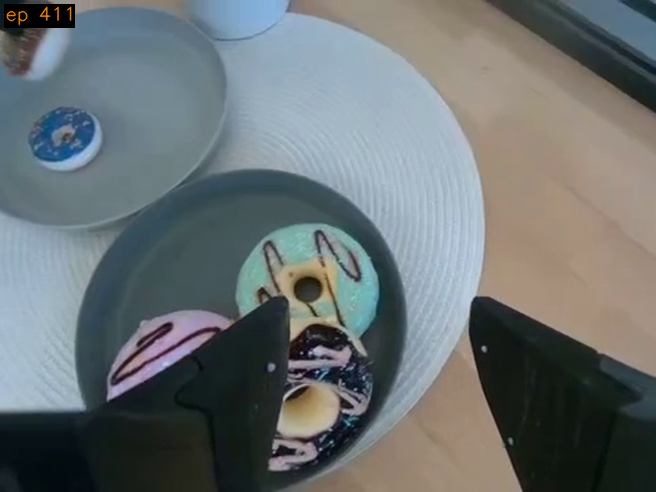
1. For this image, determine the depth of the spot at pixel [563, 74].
34 centimeters
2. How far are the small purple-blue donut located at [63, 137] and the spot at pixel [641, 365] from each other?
41 centimeters
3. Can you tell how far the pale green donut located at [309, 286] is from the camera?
26 centimeters
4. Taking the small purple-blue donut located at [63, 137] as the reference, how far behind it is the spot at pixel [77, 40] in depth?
5 centimeters
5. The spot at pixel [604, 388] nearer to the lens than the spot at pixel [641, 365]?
Yep
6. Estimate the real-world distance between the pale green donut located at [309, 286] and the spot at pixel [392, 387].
8 centimeters
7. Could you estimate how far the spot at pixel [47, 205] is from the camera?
32 centimeters
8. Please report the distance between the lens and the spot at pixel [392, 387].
26 centimeters
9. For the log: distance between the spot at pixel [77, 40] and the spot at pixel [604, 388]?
44 centimeters
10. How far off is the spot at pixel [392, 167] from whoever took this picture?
32 centimeters
